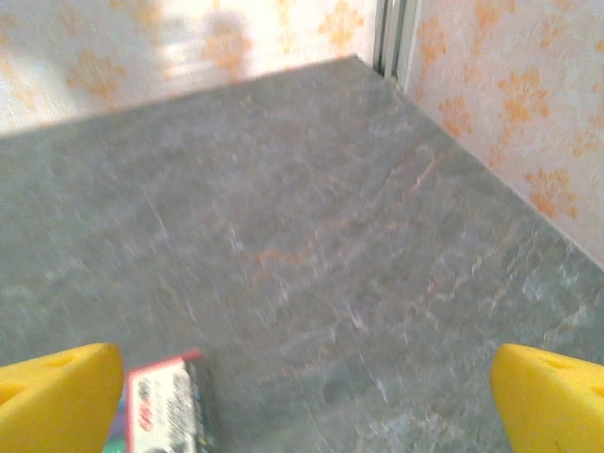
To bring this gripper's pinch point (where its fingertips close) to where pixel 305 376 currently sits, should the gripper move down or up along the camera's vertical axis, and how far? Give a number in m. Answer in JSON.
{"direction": "down", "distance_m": 0.051}

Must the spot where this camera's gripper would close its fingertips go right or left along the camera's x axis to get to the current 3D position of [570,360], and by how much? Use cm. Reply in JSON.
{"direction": "right", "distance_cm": 5.7}

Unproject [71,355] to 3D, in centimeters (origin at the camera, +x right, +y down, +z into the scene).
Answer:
(-5.4, 3.0, 8.4)

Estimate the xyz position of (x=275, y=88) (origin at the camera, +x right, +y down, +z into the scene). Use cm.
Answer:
(-3.6, -15.7, 42.7)

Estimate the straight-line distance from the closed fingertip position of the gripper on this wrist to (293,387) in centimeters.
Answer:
12.4

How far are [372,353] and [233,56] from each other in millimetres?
366

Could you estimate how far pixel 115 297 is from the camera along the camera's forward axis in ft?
0.812

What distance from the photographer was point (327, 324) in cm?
22.8

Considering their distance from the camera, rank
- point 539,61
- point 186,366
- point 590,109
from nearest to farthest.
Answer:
point 186,366, point 590,109, point 539,61

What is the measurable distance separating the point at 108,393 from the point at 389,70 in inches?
19.00

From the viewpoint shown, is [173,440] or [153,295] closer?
[173,440]

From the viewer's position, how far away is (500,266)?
251mm

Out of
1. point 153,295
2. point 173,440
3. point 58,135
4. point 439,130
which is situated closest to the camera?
point 173,440

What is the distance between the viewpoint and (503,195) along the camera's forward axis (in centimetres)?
29.6

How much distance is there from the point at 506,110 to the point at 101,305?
38.3cm

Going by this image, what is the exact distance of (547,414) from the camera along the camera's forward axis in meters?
0.073

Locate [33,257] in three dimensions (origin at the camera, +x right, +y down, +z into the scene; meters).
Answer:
(-0.204, 0.025, 0.274)

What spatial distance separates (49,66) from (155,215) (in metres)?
0.217

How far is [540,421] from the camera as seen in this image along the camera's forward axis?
0.248 ft

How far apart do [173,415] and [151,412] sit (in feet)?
0.037

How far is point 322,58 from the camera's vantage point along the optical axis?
1.541 feet

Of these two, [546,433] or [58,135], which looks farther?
[58,135]

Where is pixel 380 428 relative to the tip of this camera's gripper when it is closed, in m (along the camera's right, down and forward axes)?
(0.038, 0.070, 0.095)

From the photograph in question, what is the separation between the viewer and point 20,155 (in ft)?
1.186

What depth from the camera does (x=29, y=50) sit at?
1.163 ft

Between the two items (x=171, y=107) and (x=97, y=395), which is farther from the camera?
(x=171, y=107)

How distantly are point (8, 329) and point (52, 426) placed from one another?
21.9cm
